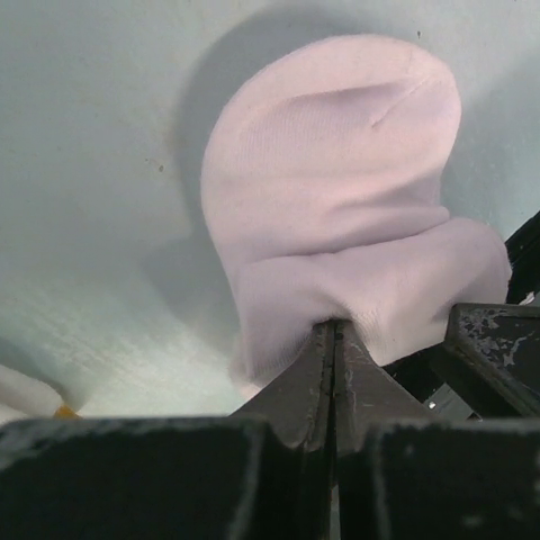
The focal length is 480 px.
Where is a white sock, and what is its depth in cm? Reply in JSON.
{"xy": [342, 244], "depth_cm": 14.8}
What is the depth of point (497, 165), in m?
0.192
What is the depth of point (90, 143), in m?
0.117
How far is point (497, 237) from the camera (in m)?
0.156
